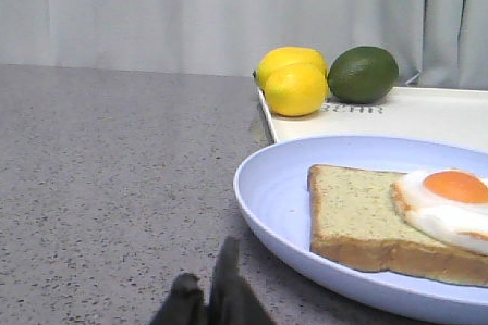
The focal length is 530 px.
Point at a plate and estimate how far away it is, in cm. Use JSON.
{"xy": [270, 183], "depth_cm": 37.2}
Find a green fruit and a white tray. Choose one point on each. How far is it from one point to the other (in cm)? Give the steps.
Green fruit: pixel (362, 75), depth ≈ 60.7 cm
White tray: pixel (483, 121), depth ≈ 60.2 cm
Offset in the image plane ≈ 14.3 cm
Depth offset = 60.7 - 60.2 = 0.5 cm
Straight-line distance = √(offset in the image plane² + depth offset²) = √(14.3² + 0.5²) = 14.3 cm
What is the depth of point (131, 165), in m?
0.428
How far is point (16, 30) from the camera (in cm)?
73.6
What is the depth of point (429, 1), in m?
0.728
